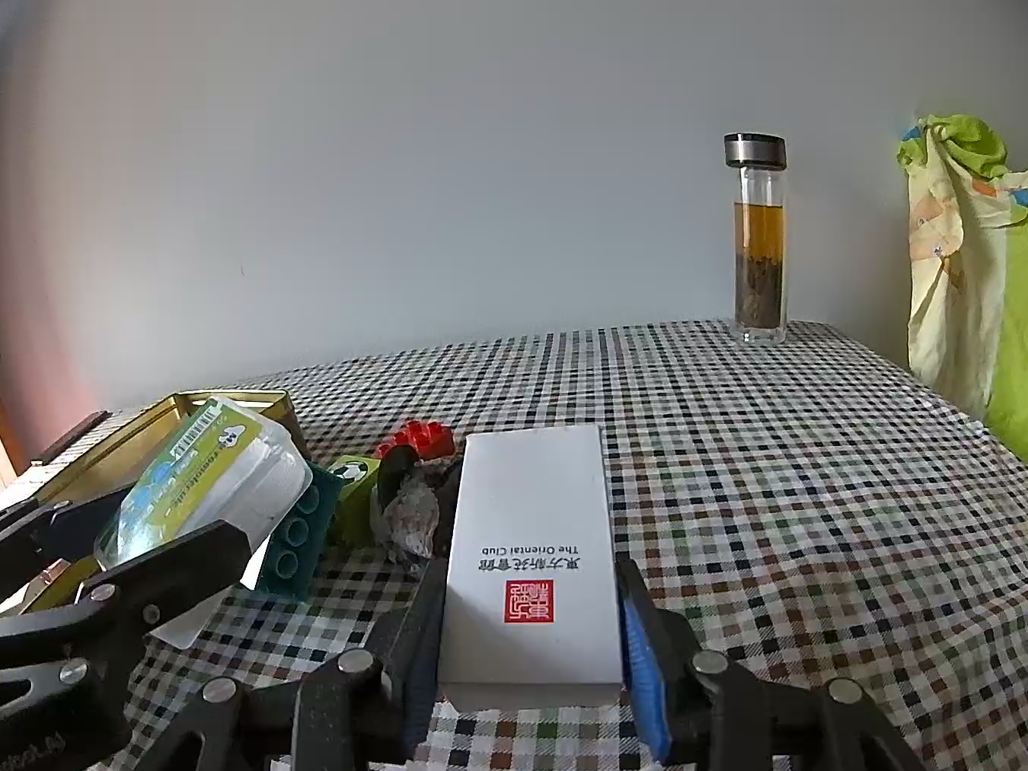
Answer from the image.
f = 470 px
**Question:** What distance separates the white carton at pixel x=529, y=619 from the camera? Tell me briefly.
**Answer:** The white carton at pixel x=529, y=619 is at a depth of 0.099 m.

**Question:** how wide the white carton at pixel x=529, y=619 is? Tell me briefly.
**Answer:** The white carton at pixel x=529, y=619 measures 0.039 m across.

